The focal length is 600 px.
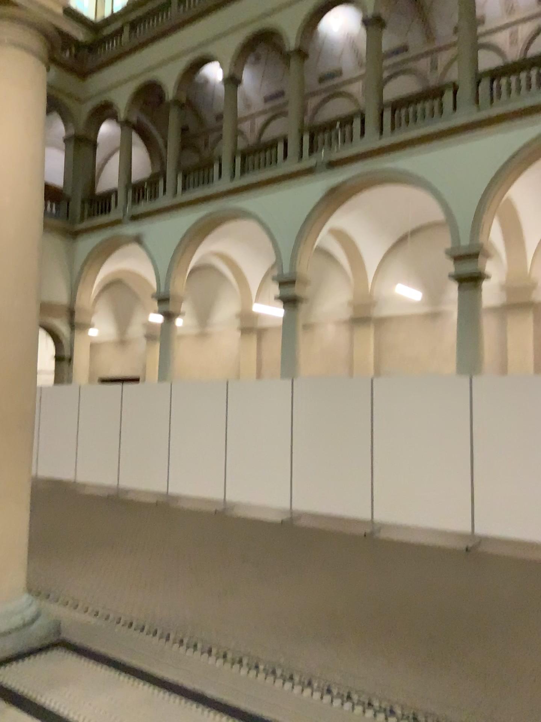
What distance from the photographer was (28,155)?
405cm

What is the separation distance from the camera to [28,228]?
13.3ft

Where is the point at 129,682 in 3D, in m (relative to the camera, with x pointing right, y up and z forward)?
(-0.82, -1.86, 3.47)

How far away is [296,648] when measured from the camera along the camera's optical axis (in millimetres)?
3818

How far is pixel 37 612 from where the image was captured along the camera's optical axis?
381 centimetres

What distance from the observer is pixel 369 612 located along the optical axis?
13.9 feet

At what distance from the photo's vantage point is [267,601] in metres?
4.44

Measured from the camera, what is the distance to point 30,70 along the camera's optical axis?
13.6 ft

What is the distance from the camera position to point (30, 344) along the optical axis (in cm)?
401

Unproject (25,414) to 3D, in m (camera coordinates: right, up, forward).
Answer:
(-1.62, -0.37, 3.96)

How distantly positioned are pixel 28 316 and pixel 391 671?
318cm

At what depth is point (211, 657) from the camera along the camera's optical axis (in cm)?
373

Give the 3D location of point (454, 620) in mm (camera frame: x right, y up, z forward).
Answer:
(1231, -1768, 4082)

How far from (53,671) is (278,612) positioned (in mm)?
1532
